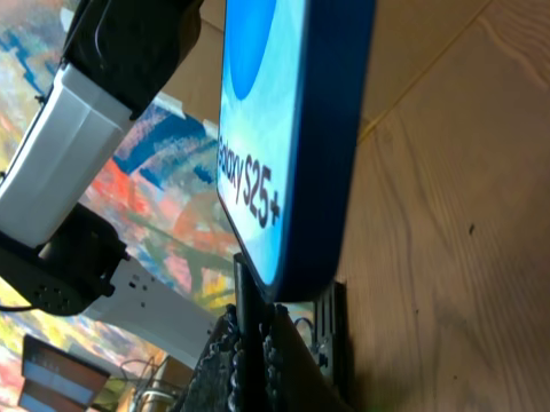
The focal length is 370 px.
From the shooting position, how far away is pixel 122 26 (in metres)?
0.196

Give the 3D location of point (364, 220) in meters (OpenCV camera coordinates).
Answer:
(0.163, 0.026, 0.699)

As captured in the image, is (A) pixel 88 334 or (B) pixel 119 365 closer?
(A) pixel 88 334

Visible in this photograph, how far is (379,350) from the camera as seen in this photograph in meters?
0.505

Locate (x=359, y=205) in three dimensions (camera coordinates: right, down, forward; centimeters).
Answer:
(16.3, -0.1, 74.5)

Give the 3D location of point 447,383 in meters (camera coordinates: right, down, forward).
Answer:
(0.176, 0.183, 0.397)

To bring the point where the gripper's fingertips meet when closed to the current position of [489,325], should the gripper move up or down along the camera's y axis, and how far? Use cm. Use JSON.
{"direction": "down", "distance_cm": 8.5}

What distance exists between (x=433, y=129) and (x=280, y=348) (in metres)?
0.644

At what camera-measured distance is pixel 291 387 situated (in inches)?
2.45

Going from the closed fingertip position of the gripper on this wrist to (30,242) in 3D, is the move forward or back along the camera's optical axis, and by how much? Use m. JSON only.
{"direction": "forward", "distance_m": 0.202}

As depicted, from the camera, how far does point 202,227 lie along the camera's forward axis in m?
1.152

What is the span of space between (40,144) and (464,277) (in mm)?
446

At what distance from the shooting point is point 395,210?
2.055 feet

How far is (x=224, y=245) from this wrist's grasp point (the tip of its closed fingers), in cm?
111.6

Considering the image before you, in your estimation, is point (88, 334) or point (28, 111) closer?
point (28, 111)

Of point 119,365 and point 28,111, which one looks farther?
point 119,365

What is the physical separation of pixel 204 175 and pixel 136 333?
0.680 meters

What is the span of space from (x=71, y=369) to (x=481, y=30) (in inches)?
76.02

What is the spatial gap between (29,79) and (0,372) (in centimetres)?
194.5

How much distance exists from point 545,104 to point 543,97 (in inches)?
0.53

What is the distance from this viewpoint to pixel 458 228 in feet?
1.596

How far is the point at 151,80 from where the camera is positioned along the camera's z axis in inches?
8.48

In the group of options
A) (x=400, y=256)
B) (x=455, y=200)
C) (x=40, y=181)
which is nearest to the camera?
(x=40, y=181)

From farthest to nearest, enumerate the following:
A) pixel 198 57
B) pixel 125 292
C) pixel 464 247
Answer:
pixel 198 57 > pixel 464 247 > pixel 125 292

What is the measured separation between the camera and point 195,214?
111.9 centimetres

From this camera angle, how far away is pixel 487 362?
372mm

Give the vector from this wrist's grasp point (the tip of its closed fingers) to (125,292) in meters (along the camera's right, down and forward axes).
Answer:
(-0.142, 0.053, 0.269)
